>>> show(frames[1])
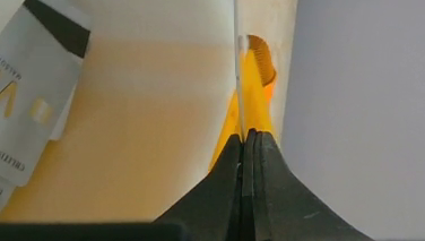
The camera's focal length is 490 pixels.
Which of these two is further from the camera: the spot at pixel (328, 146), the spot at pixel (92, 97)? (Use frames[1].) spot at pixel (328, 146)
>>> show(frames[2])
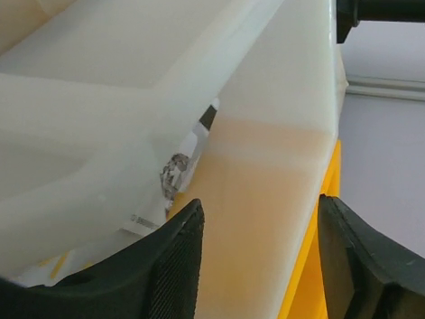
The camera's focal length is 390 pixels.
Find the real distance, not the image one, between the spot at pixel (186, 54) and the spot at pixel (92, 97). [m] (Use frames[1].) 0.045
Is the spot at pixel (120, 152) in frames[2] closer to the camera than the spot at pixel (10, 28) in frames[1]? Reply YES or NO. YES
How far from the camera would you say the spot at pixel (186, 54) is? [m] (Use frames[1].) 0.217
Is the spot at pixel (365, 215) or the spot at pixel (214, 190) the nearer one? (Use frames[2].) spot at pixel (214, 190)
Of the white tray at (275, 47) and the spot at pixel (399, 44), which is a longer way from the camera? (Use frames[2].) spot at pixel (399, 44)
